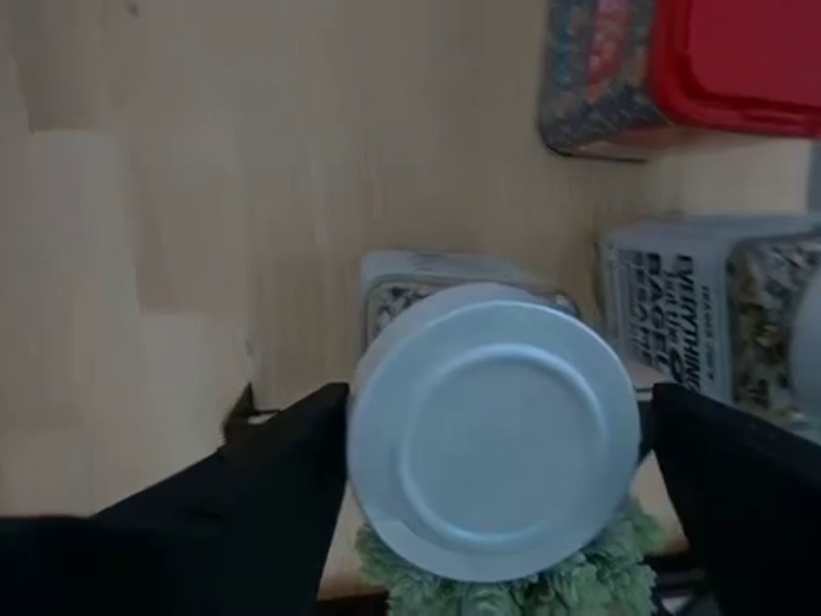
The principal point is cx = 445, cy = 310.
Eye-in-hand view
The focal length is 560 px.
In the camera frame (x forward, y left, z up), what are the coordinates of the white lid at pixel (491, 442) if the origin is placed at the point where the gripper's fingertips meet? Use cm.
[-2.3, 0.4, -0.2]

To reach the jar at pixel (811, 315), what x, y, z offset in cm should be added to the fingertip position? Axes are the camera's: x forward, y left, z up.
[-1.2, -5.3, 1.8]

